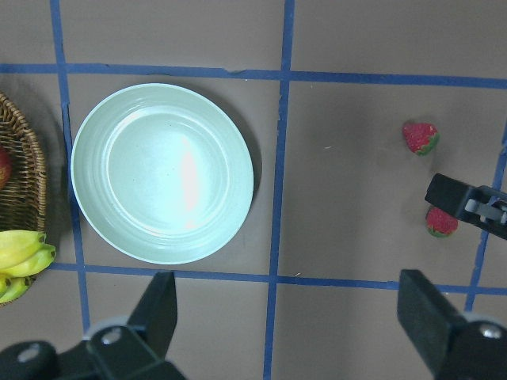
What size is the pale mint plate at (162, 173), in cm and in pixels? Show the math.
Physical size ≈ 19.2 cm
Opposite edges: (71, 173), (252, 173)
Apparent size = 252 - 71 = 181 px
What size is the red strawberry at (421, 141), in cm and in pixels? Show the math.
Physical size ≈ 3.2 cm
Opposite edges: (421, 123), (421, 154)
Apparent size = 154 - 123 = 31 px
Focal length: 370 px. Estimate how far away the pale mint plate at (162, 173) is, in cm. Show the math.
Distance from the camera = focal length · physical size / apparent size = 370 · 19.2 / 181 = 39.2 cm
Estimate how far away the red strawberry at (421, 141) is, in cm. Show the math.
Distance from the camera = focal length · physical size / apparent size = 370 · 3.2 / 31 = 38.2 cm
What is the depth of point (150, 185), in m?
0.414
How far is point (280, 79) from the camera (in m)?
0.384
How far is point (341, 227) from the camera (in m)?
0.425
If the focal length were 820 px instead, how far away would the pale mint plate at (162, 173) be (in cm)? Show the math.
Distance from the camera = focal length · physical size / apparent size = 820 · 19.2 / 181 = 87.0 cm
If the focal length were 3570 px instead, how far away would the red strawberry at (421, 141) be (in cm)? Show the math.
Distance from the camera = focal length · physical size / apparent size = 3570 · 3.2 / 31 = 368.5 cm
